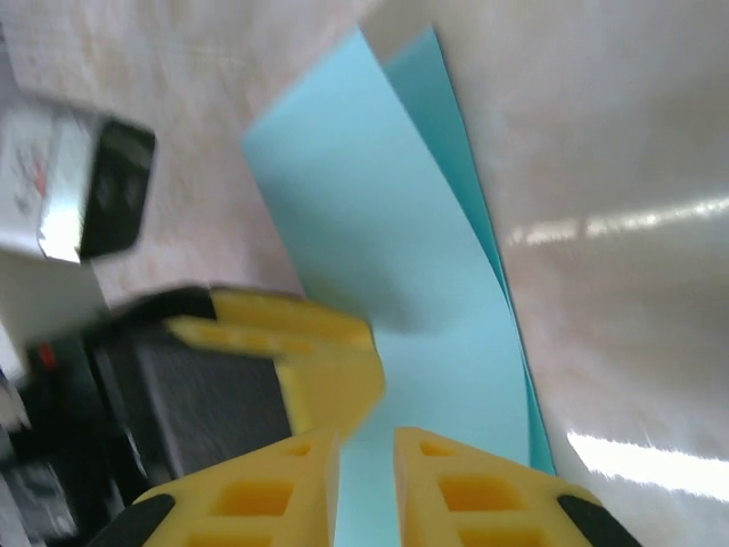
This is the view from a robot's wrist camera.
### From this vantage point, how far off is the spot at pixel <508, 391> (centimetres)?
13.2 cm

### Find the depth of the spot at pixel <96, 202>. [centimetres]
11.0 cm

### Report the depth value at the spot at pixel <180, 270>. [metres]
0.300 m

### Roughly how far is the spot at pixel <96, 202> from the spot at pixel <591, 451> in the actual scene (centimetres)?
14.2 cm

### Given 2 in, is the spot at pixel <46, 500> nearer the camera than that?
Nope

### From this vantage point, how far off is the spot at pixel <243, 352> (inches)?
4.5 in

